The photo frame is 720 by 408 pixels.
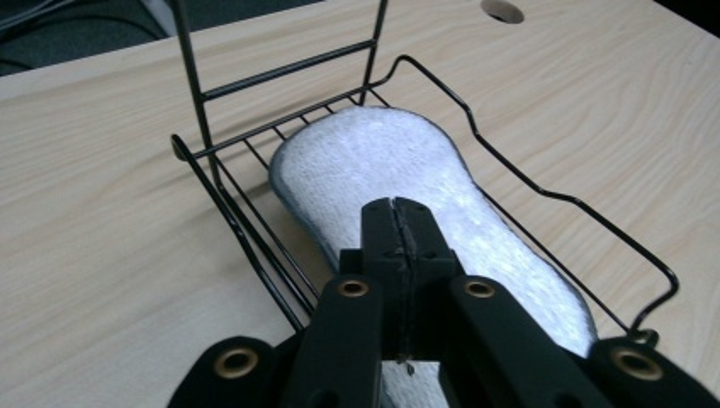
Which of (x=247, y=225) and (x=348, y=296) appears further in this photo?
(x=247, y=225)

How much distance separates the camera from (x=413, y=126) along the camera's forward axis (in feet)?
0.602

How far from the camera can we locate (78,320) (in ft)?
0.522

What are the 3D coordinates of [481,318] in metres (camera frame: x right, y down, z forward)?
(0.021, 0.020, 0.062)

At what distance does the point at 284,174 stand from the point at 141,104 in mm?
133

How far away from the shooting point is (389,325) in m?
0.080

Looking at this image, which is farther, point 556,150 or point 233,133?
point 556,150

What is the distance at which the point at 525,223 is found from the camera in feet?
0.770

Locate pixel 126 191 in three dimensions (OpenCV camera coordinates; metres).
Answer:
(-0.125, -0.006, 0.196)

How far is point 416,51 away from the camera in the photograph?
31.7 cm

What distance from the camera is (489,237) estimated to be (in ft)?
0.516

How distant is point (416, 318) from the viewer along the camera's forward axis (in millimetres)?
80

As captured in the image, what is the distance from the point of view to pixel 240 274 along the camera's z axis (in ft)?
0.601

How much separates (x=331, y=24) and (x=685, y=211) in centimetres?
31.2

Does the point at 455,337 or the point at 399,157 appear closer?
the point at 455,337

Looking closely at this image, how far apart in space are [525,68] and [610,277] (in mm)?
202

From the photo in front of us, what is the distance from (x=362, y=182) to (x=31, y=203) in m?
0.168
